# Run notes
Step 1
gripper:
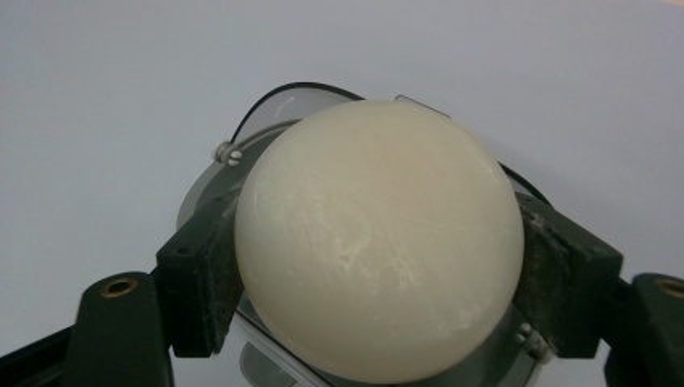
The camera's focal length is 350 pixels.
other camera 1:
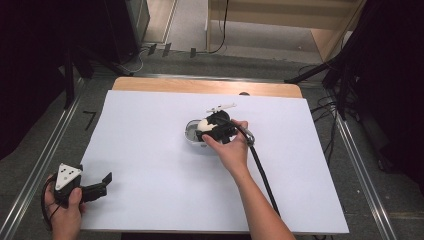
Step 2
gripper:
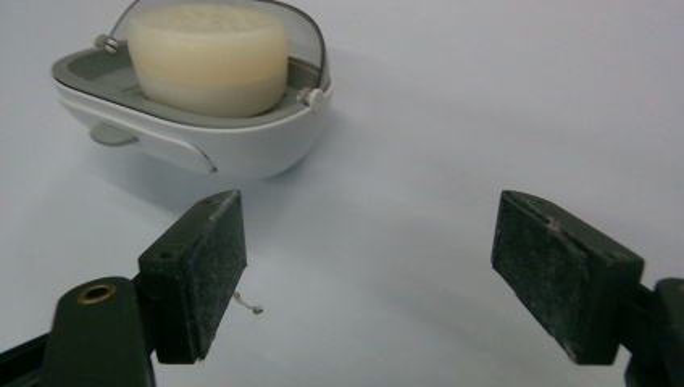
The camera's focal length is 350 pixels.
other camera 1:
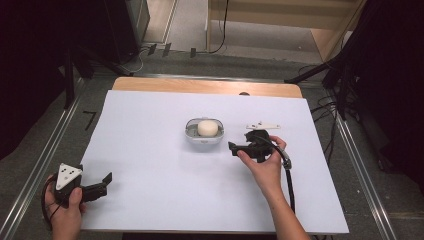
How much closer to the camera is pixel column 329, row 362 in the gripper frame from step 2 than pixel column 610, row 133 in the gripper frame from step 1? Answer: 3.1 cm
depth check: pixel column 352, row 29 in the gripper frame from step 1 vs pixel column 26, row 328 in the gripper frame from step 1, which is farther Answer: pixel column 352, row 29 in the gripper frame from step 1
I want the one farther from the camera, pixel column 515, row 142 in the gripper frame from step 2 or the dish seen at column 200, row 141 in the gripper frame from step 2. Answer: pixel column 515, row 142 in the gripper frame from step 2
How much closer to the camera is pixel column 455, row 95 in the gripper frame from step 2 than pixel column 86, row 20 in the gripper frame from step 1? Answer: 7.8 cm
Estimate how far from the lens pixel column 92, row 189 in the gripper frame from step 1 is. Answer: 20.3 cm
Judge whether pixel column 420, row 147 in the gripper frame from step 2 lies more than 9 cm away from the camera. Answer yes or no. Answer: yes
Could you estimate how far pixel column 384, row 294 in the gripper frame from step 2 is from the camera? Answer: 14.8 cm
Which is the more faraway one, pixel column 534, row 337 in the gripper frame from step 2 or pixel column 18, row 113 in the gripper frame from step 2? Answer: pixel column 18, row 113 in the gripper frame from step 2
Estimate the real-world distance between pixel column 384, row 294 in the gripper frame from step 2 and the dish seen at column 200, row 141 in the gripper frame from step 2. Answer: 9.5 cm
